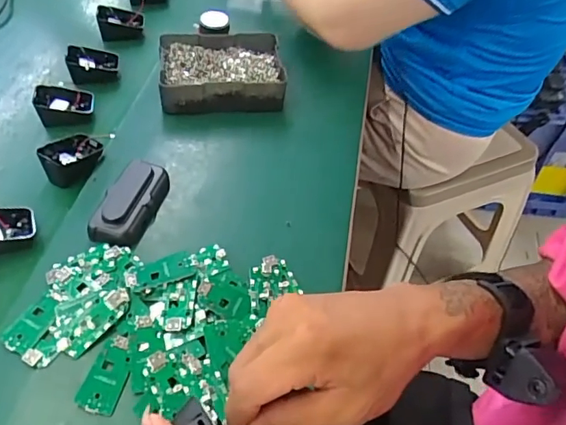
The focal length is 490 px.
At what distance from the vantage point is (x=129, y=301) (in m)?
0.440

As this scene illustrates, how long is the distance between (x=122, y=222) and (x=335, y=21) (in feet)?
1.327

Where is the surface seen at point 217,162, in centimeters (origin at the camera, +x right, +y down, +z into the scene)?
(-7.8, -6.0, 58.3)

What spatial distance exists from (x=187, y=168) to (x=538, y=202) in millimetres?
1275

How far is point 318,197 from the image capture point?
568mm

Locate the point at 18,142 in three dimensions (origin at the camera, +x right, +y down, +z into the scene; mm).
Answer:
(-328, -87, 589)

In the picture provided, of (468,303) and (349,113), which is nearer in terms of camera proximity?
(468,303)

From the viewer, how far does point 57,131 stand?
601 mm

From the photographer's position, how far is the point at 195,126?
0.624 meters

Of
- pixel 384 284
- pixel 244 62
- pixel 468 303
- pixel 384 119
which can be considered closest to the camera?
pixel 468 303

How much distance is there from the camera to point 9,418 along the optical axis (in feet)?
1.244

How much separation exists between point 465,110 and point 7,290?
0.680 metres

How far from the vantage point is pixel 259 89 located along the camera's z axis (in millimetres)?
622

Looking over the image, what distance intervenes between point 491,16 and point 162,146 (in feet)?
1.544

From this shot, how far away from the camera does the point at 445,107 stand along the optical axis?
78.5 cm

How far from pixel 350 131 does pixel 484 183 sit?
0.440 metres

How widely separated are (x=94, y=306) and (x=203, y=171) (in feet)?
0.675

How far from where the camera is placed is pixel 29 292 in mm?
467

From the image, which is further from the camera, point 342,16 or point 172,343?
point 342,16

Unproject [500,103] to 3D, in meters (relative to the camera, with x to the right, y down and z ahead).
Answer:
(0.335, -0.168, 0.786)

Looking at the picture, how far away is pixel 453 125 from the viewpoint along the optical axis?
2.673 feet

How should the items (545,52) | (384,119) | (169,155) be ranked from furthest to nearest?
(384,119) > (545,52) > (169,155)

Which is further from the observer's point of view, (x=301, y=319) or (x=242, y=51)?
(x=242, y=51)
